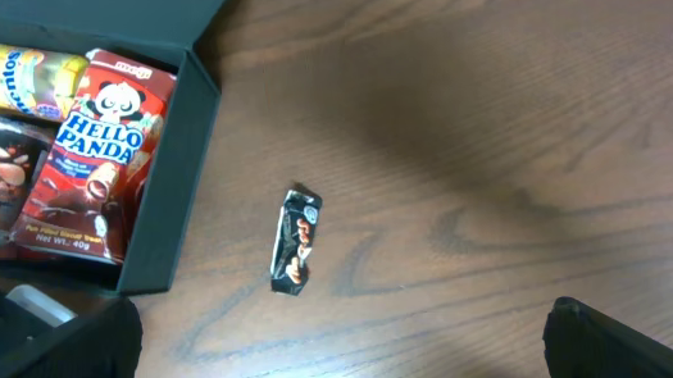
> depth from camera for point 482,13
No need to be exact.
16 in.
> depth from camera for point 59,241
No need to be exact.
10 in.
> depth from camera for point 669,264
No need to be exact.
14 in.
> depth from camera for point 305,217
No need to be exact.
13 in.
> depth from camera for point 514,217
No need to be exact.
14 in.
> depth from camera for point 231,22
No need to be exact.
16 in.
